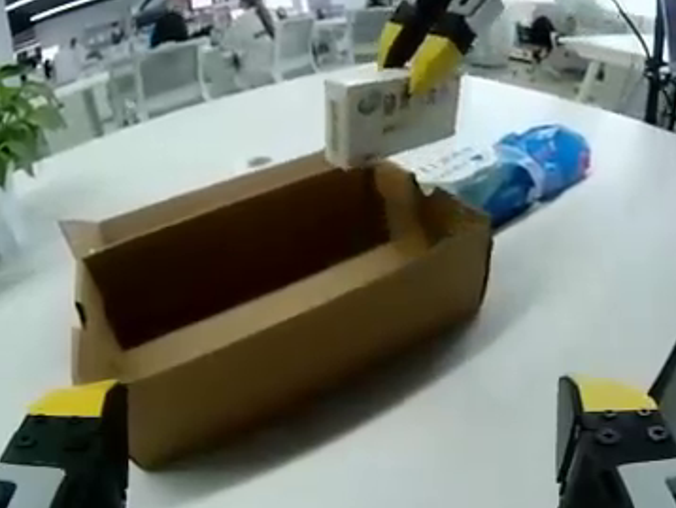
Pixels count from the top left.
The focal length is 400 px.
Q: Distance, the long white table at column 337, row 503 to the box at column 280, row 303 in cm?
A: 18.9 centimetres
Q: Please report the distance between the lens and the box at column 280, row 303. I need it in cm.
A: 35.4 centimetres
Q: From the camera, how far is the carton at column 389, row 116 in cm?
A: 26.8 centimetres
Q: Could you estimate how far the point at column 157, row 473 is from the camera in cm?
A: 22.2 centimetres
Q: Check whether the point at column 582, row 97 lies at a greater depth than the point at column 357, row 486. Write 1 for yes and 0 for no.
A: 1
